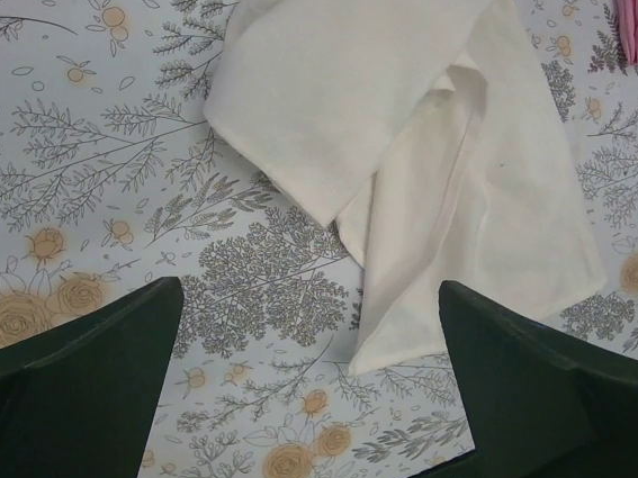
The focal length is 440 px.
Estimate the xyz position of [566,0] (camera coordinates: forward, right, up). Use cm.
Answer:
(34.4, 19.5, 18.7)

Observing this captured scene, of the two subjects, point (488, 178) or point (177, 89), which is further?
point (488, 178)

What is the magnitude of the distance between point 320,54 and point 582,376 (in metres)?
0.226

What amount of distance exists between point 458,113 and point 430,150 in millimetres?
33

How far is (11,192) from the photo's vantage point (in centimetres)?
26.6

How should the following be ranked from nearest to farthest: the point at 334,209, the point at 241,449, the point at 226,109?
the point at 226,109, the point at 334,209, the point at 241,449

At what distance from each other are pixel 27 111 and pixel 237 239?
15.0 centimetres

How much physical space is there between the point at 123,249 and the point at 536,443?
26.8cm

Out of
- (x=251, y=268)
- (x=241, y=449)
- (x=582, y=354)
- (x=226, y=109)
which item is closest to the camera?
(x=582, y=354)

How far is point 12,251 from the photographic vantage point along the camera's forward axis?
0.272m

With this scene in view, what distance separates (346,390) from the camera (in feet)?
1.147

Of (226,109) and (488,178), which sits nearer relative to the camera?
(226,109)

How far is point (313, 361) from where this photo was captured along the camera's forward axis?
33.8 cm

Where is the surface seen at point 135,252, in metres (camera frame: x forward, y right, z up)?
(0.291, -0.122, -0.009)

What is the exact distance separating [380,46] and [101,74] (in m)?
0.172

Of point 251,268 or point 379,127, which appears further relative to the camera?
point 251,268

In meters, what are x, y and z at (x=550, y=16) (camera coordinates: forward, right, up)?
(0.343, 0.182, 0.174)

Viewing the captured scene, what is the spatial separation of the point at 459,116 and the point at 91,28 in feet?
0.828

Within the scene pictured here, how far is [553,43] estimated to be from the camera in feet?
1.139

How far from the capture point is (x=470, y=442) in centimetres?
39.2

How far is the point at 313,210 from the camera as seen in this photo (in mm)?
278

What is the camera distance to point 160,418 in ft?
1.030

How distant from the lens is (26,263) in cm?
27.5
